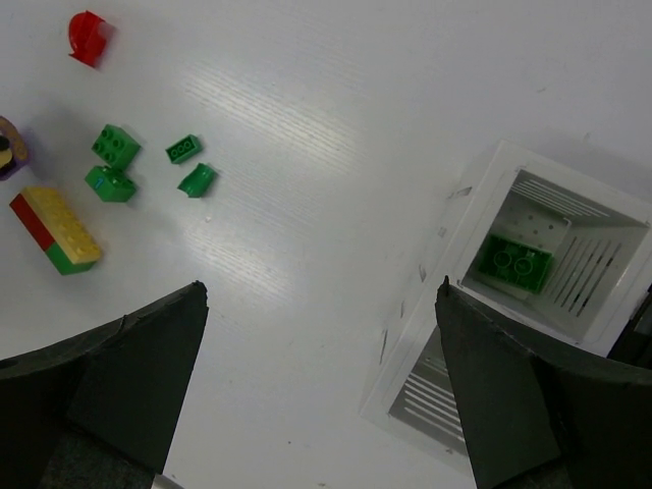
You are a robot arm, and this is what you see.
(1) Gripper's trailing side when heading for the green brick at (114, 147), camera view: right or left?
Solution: right
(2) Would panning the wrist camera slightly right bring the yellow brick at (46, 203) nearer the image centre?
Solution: no
